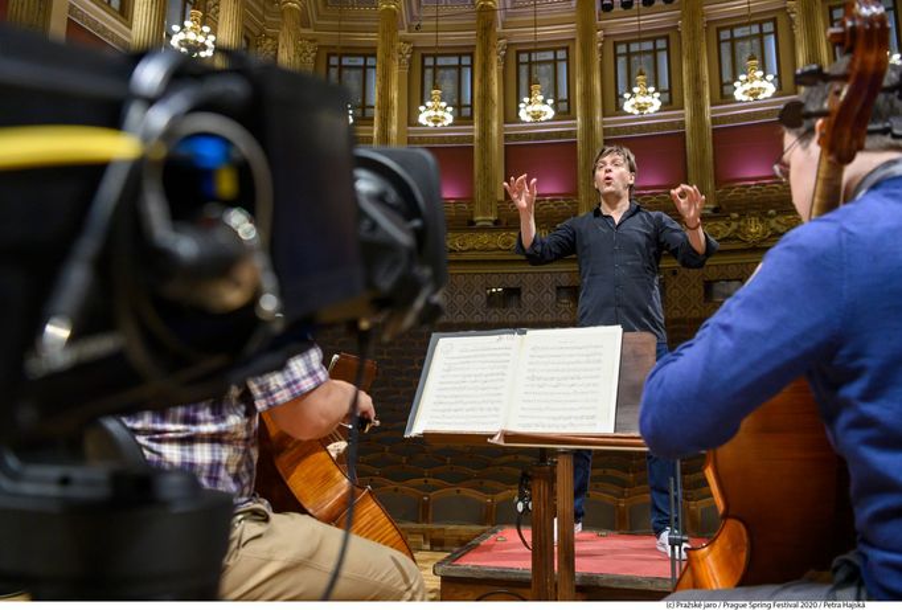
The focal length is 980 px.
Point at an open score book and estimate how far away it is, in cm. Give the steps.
Location: (519, 381)
Edges: (418, 392), (616, 373)
Apparent span = √((616 - 418)² + (392 - 373)²) = 199 px
Actual span ≈ 53.0 cm
Distance = focal length × actual span / apparent span = 980 × 53.0 / 199 = 261.0 cm
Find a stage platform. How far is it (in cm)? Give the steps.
Location: (594, 566)
Edges: (433, 569), (668, 566)
Apparent span = √((668 - 433)² + (569 - 566)²) = 235 px
Actual span ≈ 79.7 cm
Distance = focal length × actual span / apparent span = 980 × 79.7 / 235 = 332.4 cm
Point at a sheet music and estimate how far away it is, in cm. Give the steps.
Location: (566, 381)
Edges: (519, 430), (619, 327)
Apparent span = √((619 - 519)² + (430 - 327)²) = 144 px
Actual span ≈ 37.6 cm
Distance = focal length × actual span / apparent span = 980 × 37.6 / 144 = 255.9 cm
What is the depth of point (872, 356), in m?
1.640
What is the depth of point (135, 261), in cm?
123.9
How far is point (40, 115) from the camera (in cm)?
121.8
